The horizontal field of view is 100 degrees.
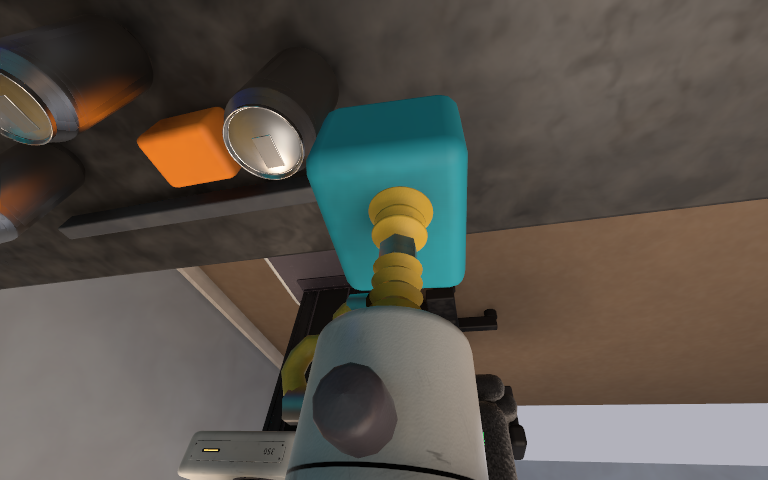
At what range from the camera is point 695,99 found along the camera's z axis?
11.56 inches

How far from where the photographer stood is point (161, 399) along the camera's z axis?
1473mm

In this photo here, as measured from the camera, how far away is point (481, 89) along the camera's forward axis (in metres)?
0.300

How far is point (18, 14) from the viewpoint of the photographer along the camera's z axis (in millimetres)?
283

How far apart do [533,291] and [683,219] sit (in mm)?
675

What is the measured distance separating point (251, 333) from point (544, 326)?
5.985 ft

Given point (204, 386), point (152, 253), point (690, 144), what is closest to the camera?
point (690, 144)

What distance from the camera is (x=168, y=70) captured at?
1.009 ft

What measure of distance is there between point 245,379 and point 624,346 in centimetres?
237.8

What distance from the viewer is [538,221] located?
405mm

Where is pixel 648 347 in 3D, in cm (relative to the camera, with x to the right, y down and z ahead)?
(163.5, 66.4, 199.8)

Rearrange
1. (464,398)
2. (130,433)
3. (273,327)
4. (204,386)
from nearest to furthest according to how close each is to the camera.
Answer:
(464,398) < (130,433) < (204,386) < (273,327)

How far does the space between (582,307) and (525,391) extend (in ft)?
3.880

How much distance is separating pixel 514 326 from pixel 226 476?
1658 mm

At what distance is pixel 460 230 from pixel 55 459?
1649 millimetres

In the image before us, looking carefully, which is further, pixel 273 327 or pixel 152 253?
pixel 273 327

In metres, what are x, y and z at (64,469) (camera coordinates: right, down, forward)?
(-1.088, 0.781, 1.101)

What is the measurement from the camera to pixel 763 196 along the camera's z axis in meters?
0.359

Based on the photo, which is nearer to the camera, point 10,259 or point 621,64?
point 621,64

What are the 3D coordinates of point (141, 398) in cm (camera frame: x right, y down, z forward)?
(-103.9, 67.9, 138.5)

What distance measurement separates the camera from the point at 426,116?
122mm

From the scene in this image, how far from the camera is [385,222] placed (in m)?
0.110

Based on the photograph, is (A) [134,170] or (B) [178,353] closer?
(A) [134,170]
